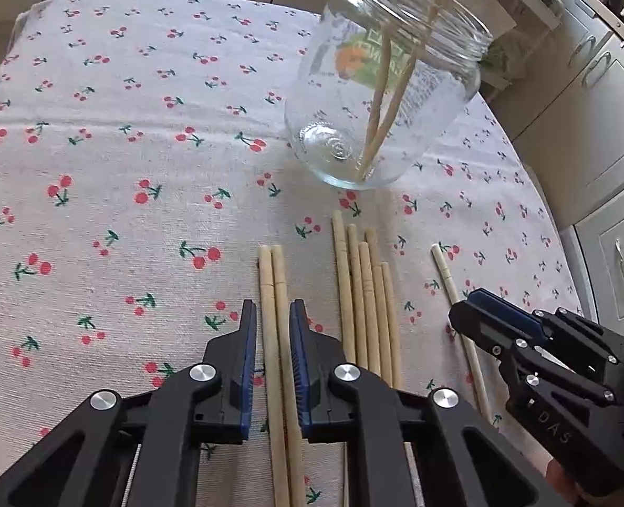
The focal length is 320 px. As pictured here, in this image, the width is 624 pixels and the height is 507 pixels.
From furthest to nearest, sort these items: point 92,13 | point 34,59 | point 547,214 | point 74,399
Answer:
point 547,214, point 92,13, point 34,59, point 74,399

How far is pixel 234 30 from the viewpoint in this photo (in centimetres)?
22.0

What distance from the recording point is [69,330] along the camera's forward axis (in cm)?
10.2

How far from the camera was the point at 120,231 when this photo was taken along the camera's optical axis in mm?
128

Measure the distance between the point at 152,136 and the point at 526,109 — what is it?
3.395 feet

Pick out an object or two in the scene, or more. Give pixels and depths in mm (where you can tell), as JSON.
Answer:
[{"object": "glass jar", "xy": [386, 86]}, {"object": "cherry-print tablecloth", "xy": [103, 180], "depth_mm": 133}]

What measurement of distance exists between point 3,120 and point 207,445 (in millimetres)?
211

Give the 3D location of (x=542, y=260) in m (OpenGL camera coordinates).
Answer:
(0.222, -0.012, -0.252)

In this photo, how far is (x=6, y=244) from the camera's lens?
0.325 ft

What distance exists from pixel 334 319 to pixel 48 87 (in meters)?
0.224

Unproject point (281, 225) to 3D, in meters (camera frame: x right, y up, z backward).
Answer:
(-0.016, 0.014, -0.164)

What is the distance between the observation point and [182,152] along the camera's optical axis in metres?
0.157

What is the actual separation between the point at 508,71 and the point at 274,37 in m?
0.784

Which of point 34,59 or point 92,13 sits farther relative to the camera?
point 92,13

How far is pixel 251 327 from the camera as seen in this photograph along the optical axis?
107 mm

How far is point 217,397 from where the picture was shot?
0.074 m

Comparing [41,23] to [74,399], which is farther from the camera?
[41,23]

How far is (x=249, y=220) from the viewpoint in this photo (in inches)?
6.21
